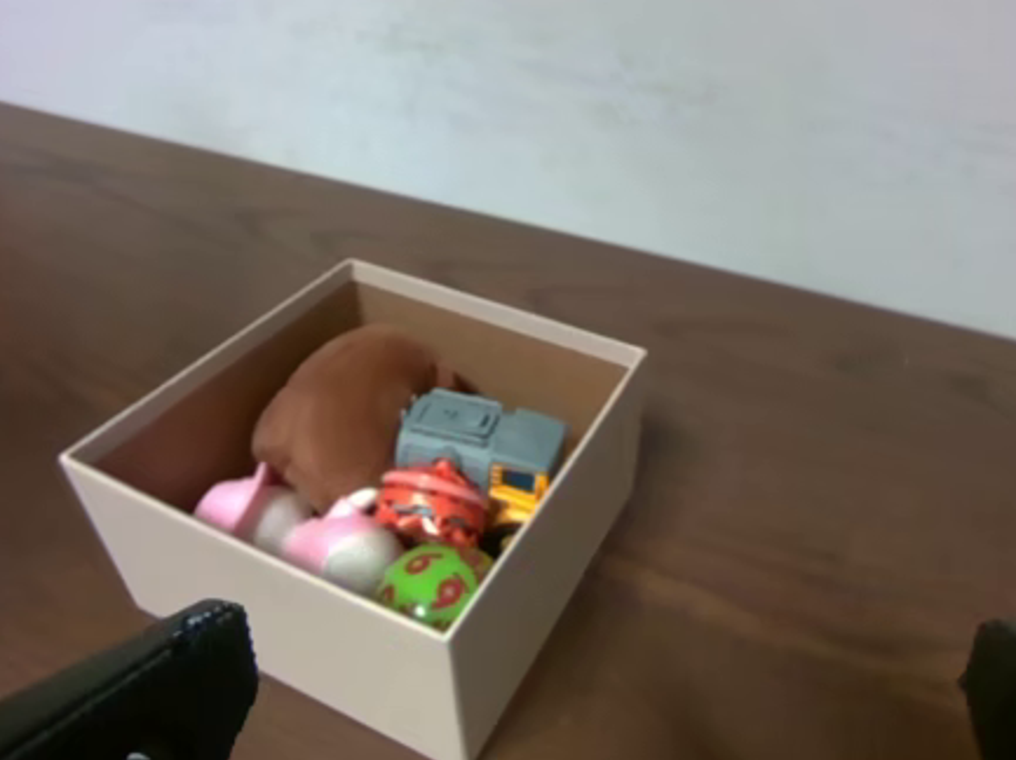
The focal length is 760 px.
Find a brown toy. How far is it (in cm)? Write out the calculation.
Position in the image: (332, 421)
Endpoints: (286, 477), (420, 342)
Size in the image = √((420 - 286)² + (477 - 342)²) = 190 px
True size ≈ 9.5 cm
Depth = focal length × true size / size in the image = 760 × 9.5 / 190 = 38.0 cm
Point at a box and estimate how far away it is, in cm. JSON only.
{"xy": [418, 681], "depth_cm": 27.8}
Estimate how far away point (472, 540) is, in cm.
34.7
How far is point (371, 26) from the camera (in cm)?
63.1
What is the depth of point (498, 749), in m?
0.327
